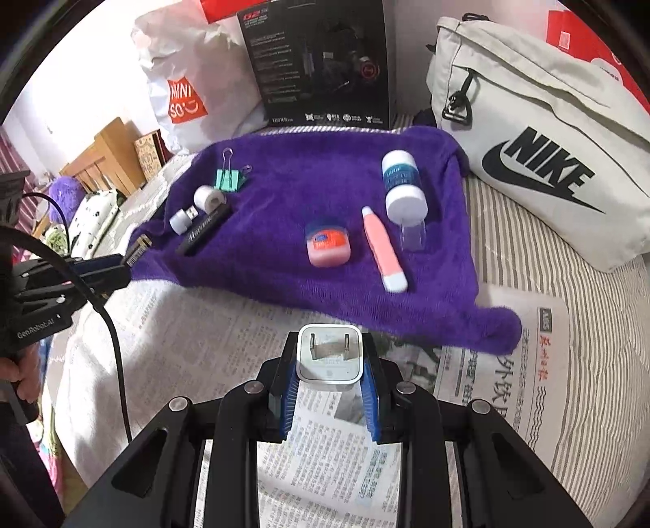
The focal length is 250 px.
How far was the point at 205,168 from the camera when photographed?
0.979 feet

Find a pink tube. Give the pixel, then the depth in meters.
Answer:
[384, 248], 0.191 meters

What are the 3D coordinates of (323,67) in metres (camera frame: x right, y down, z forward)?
(-0.010, -0.294, 0.260)

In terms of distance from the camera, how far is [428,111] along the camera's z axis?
30.4 cm

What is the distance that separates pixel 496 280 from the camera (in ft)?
0.582

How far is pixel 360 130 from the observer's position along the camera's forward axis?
335 millimetres

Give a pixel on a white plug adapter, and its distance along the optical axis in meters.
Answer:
[329,358], 0.099 meters

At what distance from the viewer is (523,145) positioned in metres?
0.161

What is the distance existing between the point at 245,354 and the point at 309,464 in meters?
0.094

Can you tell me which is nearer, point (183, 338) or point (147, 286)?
point (183, 338)

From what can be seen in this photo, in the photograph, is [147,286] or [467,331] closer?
[467,331]

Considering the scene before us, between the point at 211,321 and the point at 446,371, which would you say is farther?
the point at 211,321

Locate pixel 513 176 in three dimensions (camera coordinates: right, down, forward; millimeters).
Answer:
(188, -103, 191)

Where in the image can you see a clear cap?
(413, 236)

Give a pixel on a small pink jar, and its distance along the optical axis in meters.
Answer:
(328,245), 0.190 meters

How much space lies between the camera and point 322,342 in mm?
103

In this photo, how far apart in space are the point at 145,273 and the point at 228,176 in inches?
6.17

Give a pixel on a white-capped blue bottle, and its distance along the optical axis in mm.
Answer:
(402, 189), 191 mm

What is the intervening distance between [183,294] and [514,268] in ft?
1.038

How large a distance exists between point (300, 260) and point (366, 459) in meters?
0.161

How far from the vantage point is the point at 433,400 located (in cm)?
7.1

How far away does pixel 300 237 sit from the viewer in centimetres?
22.4
